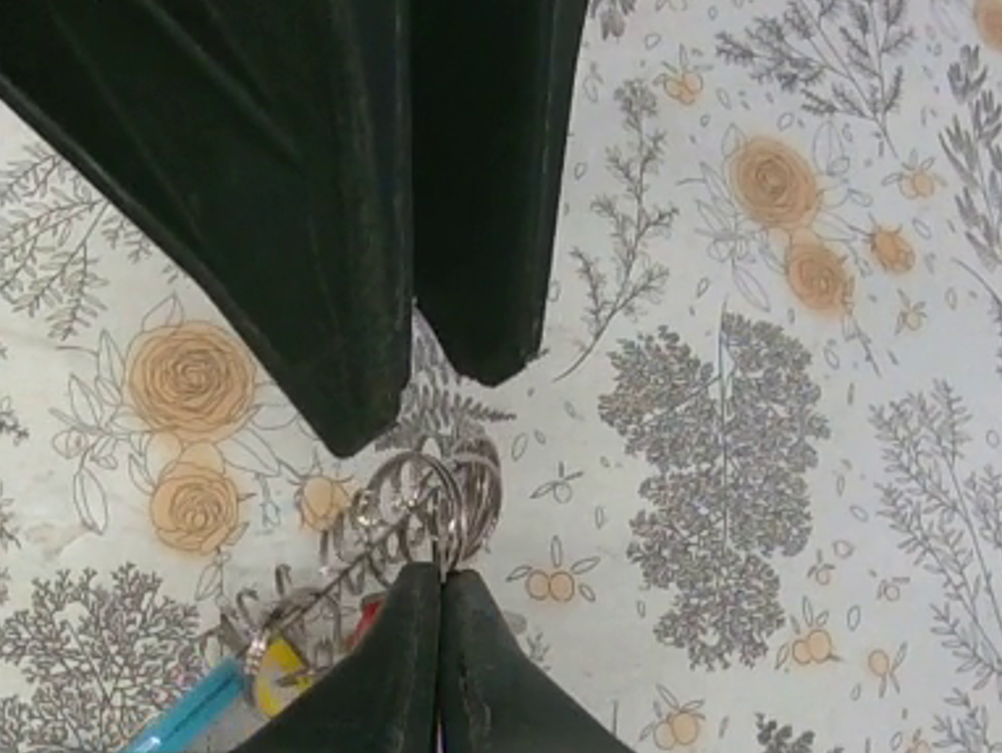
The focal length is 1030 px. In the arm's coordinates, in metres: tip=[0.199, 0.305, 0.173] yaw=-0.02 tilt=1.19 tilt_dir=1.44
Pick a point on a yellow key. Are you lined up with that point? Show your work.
Yellow key: at (276, 667)
Spot straight below the gripper: (305, 693)
Offset right in the picture ≈ -0.009 m
Offset up in the picture ≈ 0.007 m
Picture right, in the arm's axes = (cos(yaw), sin(yaw)) = (cos(-0.02), sin(-0.02)) = (1.000, -0.020)
Picture up, in the arm's axes = (-sin(yaw), cos(yaw)) = (0.020, 1.000)
Move = offset right · picture right + offset up · picture up = -0.009 · (1.000, -0.020) + 0.007 · (0.020, 1.000) = (-0.009, 0.007) m
Goal = tip + move = (0.199, 0.305) + (-0.009, 0.007) = (0.190, 0.312) m
Length of the move = √((-0.009)² + 0.007²) = 0.011 m
Lined up (within 0.02 m)? 0.011 < 0.02, so yes
